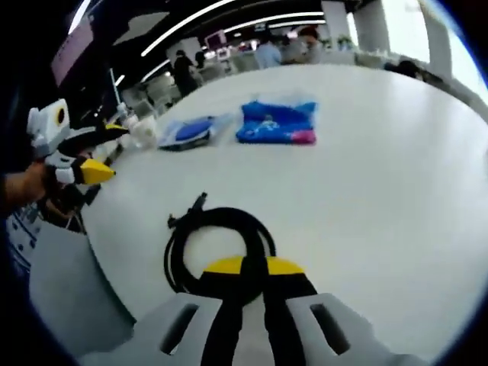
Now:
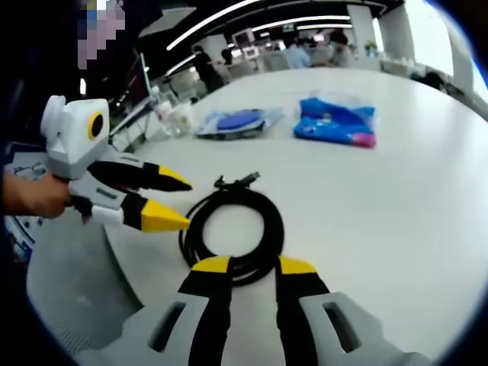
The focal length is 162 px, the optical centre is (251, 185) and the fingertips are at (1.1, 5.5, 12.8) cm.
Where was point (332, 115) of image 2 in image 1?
[273, 116]
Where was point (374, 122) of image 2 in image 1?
[314, 118]
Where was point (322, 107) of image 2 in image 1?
[262, 110]
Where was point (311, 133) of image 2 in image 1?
[252, 136]
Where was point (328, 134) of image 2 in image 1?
[268, 135]
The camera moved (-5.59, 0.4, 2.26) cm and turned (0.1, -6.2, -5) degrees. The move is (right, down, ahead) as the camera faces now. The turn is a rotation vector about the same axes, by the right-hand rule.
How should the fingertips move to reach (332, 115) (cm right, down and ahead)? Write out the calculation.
Same point in image 1: (273, 116)
Lens distortion: too large to triangulate
Depth: about 22.3 cm
Right of the camera: about 13.1 cm
Down from the camera: about -11.5 cm
From the fingertips = (right, down, depth) - fingertips = (13.1, -11.5, 22.3) - (1.1, 5.5, 12.8) = (12.0, -17.0, 9.5) cm
If I closed now, would that point be between the fingertips? no
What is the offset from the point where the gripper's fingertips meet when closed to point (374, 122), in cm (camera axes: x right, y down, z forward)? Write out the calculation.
Same point in image 1: (314, 118)
Lens distortion: too large to triangulate
Depth: about 17.8 cm
Right of the camera: about 18.4 cm
Down from the camera: about -9.5 cm
From the fingertips = (right, down, depth) - fingertips = (18.4, -9.5, 17.8) - (1.1, 5.5, 12.8) = (17.3, -15.0, 5.0) cm
If I closed now, would that point be between the fingertips? no
